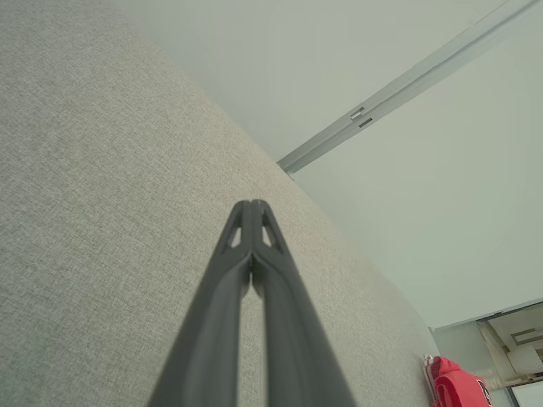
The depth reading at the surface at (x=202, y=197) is 28.7 centimetres.
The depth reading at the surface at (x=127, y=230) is 20.7 centimetres.
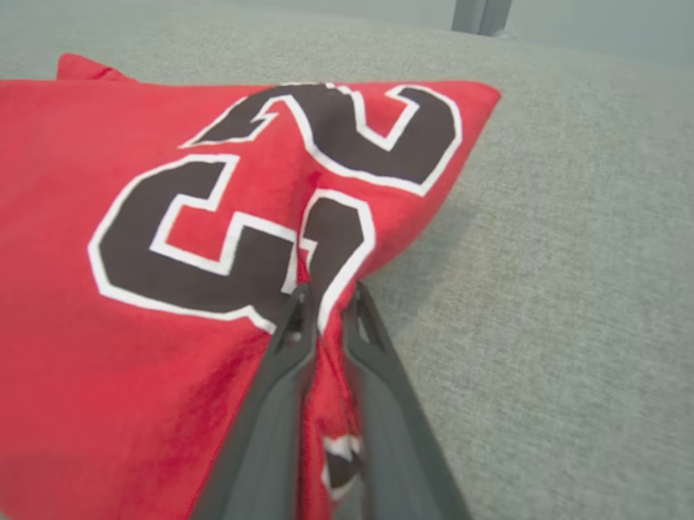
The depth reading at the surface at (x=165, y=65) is 25.4 centimetres.
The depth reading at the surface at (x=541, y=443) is 11.9 centimetres.
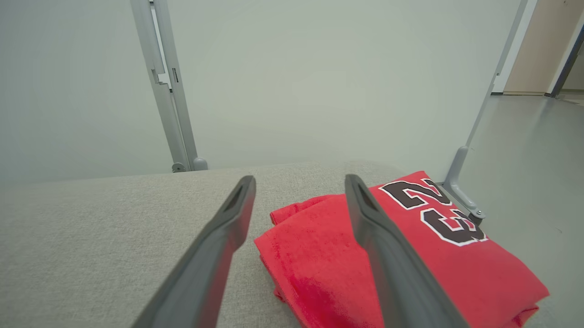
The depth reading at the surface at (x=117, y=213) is 29.0 centimetres.
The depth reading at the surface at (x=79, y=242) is 24.4 centimetres.
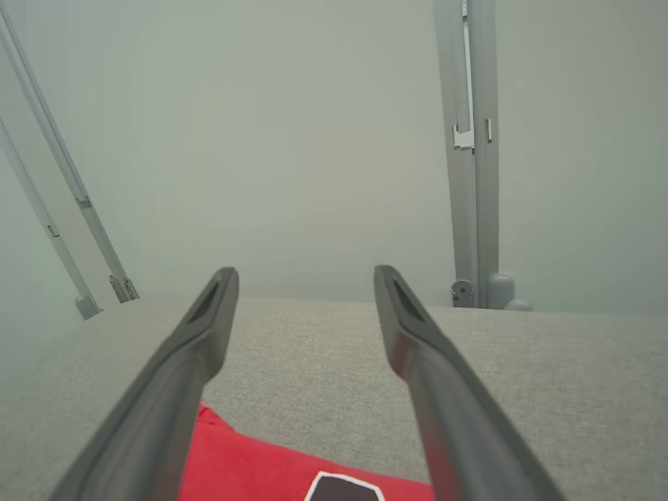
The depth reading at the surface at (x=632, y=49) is 44.4 centimetres.
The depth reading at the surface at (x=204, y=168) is 74.3 centimetres.
